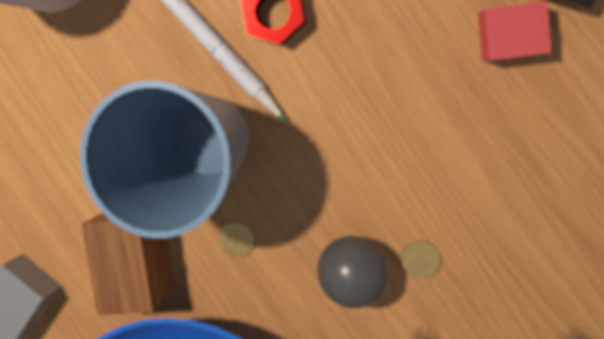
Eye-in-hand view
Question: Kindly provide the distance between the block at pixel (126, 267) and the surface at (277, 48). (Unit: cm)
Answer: 15.4 cm.

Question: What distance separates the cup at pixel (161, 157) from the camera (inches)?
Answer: 12.9 in.

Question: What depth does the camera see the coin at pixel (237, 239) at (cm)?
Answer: 35.2 cm.

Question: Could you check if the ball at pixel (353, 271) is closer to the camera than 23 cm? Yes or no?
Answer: No.

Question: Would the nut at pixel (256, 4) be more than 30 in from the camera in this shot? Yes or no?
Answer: No.

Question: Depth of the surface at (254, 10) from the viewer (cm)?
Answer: 31.3 cm.

